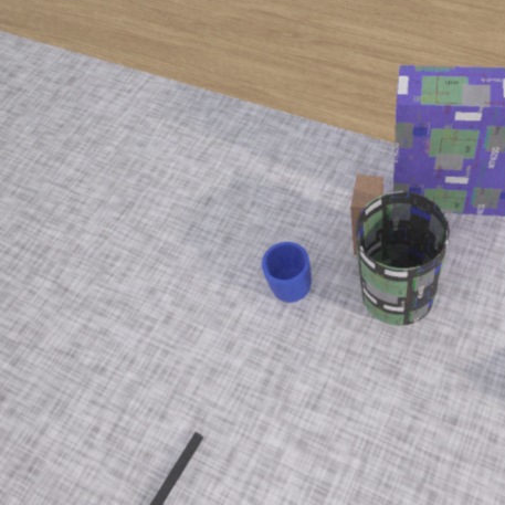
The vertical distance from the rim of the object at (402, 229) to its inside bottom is 139 mm.
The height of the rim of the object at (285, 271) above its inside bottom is 51 mm.
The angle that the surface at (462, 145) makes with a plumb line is 0 deg.
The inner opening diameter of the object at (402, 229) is 94 mm.
